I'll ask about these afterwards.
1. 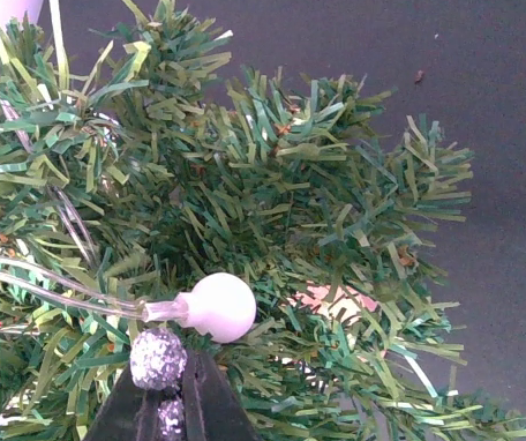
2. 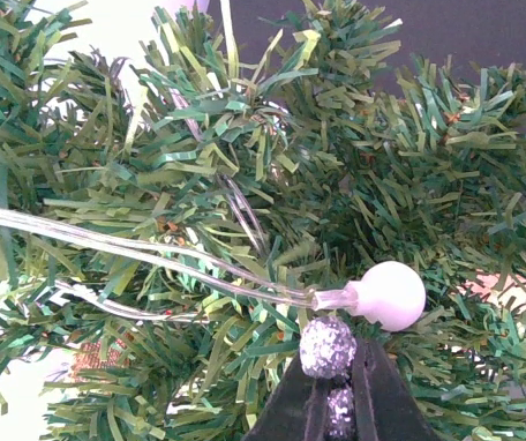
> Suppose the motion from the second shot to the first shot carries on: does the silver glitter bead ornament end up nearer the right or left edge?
Left
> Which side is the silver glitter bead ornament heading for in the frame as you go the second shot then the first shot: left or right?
Left
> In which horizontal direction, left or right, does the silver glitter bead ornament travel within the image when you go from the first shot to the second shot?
Right
